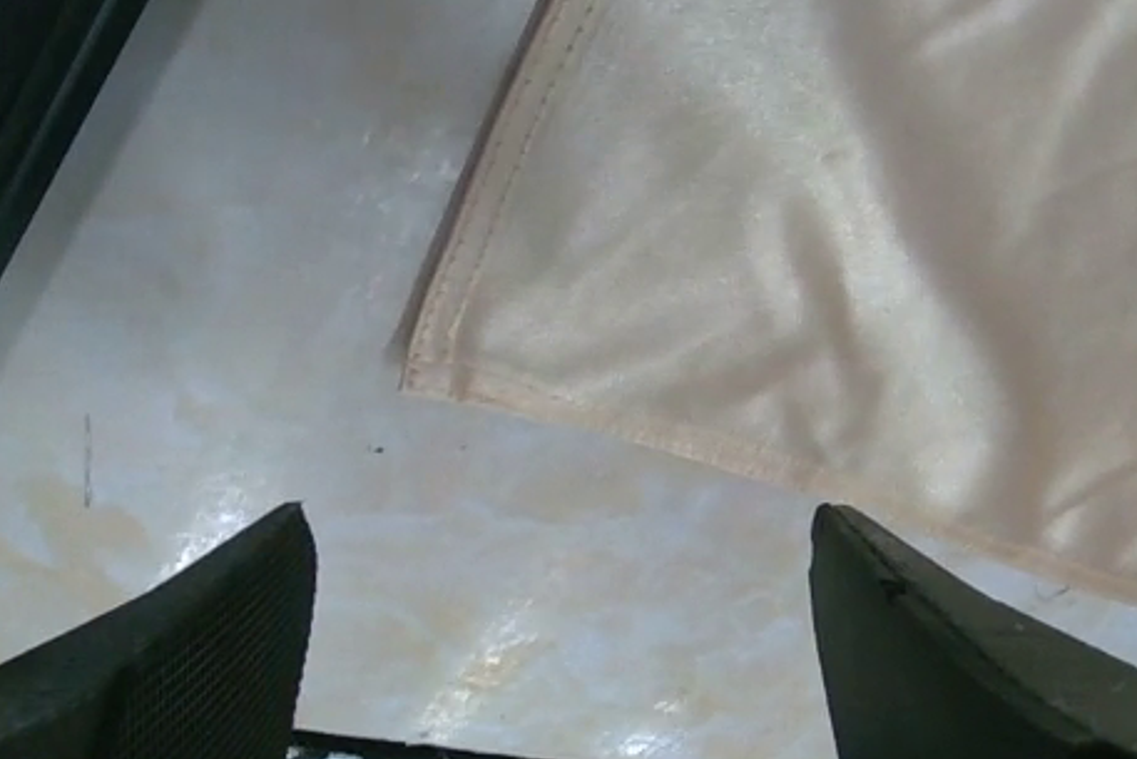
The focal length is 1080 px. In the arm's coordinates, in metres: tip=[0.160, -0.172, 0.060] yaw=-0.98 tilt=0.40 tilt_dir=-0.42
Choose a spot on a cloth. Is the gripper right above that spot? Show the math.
Cloth: at (1031, 192)
Where the gripper would land: (465, 337)
Gap right in the image ≈ 0.112 m
Gap up in the image ≈ 0.011 m
Image right, in the arm's axes = (cos(yaw), sin(yaw)) = (cos(-0.98), sin(-0.98)) = (0.557, -0.830)
Image up, in the arm's axes = (-sin(yaw), cos(yaw)) = (0.830, 0.557)
Move = gap right · image right + gap up · image up = 0.112 · (0.557, -0.830) + 0.011 · (0.830, 0.557) = (0.072, -0.087) m
Target = tip + move = (0.160, -0.172) + (0.072, -0.087) = (0.232, -0.259) m
Length of the move = √(0.072² + (-0.087)²) = 0.113 m
Lined up (within 0.02 m)? 0.113 ≥ 0.02, so no
